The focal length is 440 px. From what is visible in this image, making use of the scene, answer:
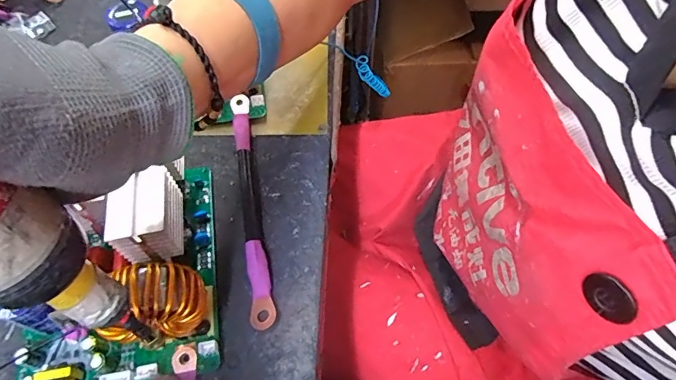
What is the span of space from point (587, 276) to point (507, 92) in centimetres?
10.2

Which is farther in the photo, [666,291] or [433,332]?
[433,332]

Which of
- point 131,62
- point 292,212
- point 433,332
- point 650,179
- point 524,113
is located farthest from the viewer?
point 433,332

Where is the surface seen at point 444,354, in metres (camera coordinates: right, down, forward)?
(0.099, 0.153, 0.413)

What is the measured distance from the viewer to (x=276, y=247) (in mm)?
316

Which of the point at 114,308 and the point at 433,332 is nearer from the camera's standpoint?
the point at 114,308

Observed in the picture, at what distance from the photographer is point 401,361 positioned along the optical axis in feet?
1.37

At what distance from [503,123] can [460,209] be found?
0.11 metres

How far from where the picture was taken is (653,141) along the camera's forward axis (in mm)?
187

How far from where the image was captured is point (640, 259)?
0.19 m

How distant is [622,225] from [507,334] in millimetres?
145

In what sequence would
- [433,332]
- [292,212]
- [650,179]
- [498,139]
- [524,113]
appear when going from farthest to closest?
[433,332] > [292,212] > [498,139] > [524,113] > [650,179]

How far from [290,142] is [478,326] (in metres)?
0.23

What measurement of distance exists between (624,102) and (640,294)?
84mm

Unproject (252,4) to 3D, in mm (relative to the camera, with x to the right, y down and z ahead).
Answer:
(-42, -92, 220)

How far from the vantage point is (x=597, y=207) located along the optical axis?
0.663 feet

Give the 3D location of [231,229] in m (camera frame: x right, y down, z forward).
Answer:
(-0.078, 0.029, 0.323)

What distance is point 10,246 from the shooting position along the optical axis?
138 mm

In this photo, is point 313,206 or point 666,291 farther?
point 313,206

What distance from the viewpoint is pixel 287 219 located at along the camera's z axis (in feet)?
1.07

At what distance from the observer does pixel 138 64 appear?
16.4 cm

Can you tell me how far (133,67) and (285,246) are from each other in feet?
0.59

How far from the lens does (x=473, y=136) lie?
337mm
